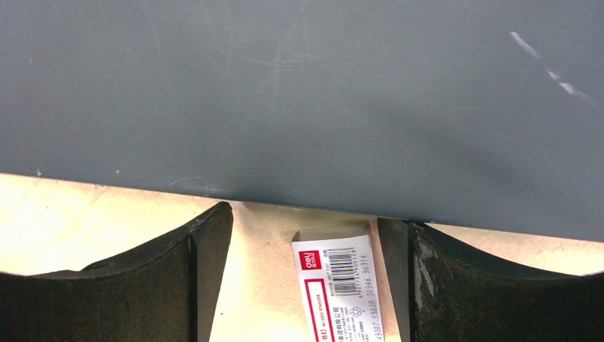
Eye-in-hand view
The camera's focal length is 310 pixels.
Question: In this picture, how far from the camera is the spot at (559,73)? A rough figure will do. Use a full sentence.
Answer: The photo places the spot at (559,73) at a depth of 9 cm.

Question: At what distance from the camera does the spot at (180,266) appear? A rough figure will do. Use a full sentence.
Answer: In this image, the depth of the spot at (180,266) is roughly 9 cm.

Question: From the spot at (559,73), how far is the spot at (229,57)? A rough figure will do. Use a full sentence.
Answer: The 3D distance between the spot at (559,73) and the spot at (229,57) comes to 10 cm.

Question: So how far away from us is the spot at (518,186) in this picture? A rough figure will do. Use a full sentence.
Answer: The spot at (518,186) appears at a camera distance of 10 cm.

